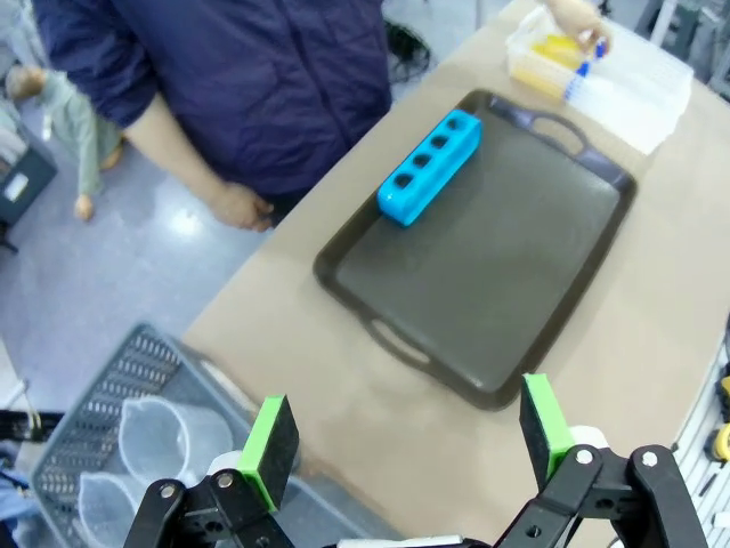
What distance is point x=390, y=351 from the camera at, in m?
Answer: 0.446
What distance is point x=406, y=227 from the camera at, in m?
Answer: 0.530
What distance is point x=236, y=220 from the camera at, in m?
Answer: 0.700
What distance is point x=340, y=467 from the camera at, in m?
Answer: 0.445
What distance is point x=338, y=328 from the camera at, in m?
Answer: 0.501
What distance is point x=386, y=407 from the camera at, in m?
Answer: 0.463
